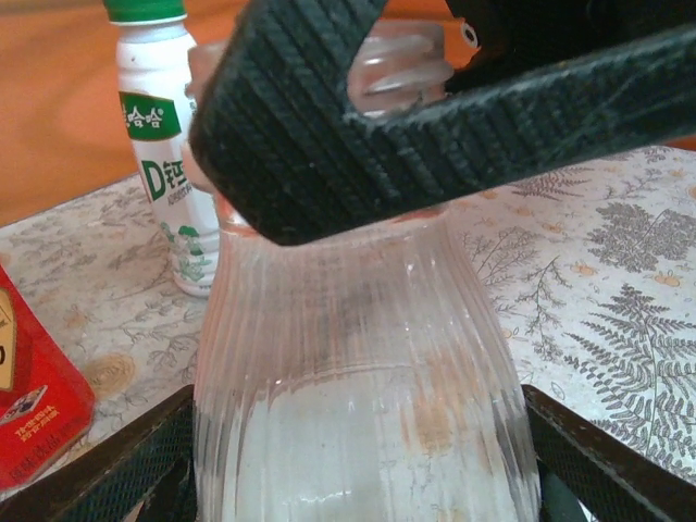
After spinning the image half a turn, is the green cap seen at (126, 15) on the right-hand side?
Yes
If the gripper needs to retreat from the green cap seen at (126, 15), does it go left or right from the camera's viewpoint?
Right
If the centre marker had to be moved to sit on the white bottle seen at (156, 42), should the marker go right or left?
Left
